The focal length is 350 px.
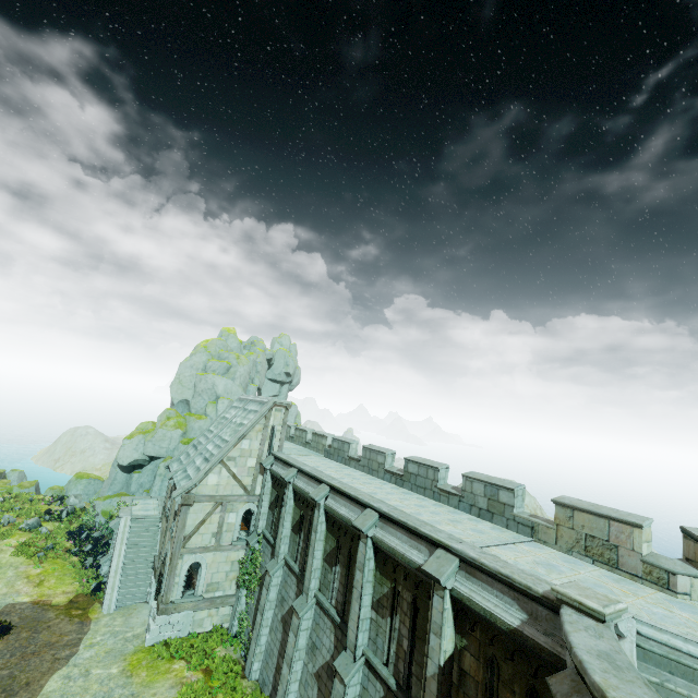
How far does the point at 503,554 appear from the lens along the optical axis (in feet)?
31.7

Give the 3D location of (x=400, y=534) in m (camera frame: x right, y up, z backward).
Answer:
(1.68, -6.03, -11.32)

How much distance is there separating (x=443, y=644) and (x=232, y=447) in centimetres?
1565

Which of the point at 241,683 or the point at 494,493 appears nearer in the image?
the point at 494,493

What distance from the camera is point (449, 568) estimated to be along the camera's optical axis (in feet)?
29.8

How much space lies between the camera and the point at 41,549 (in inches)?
987

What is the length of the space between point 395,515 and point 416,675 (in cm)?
409

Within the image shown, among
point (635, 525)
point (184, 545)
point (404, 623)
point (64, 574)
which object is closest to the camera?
point (635, 525)

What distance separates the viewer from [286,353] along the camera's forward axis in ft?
187

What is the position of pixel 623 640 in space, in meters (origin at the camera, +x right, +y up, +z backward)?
(5.12, -5.45, -6.52)

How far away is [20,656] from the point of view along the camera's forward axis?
1661 cm

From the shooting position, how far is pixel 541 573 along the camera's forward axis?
28.6 feet

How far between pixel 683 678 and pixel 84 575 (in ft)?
102

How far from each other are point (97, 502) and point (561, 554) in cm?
3740

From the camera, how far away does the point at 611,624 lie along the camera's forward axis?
6398 mm

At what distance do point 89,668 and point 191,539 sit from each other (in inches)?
249

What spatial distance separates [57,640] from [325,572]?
15312 millimetres

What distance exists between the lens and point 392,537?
38.1 ft

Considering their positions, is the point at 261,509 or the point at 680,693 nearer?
the point at 680,693

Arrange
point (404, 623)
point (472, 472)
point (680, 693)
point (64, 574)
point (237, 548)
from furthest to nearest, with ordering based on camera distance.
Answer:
point (64, 574) > point (237, 548) > point (472, 472) > point (404, 623) > point (680, 693)

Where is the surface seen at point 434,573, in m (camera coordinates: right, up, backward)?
(2.24, -5.87, -9.14)

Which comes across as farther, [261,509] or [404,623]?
[261,509]

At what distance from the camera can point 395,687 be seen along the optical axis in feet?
33.3
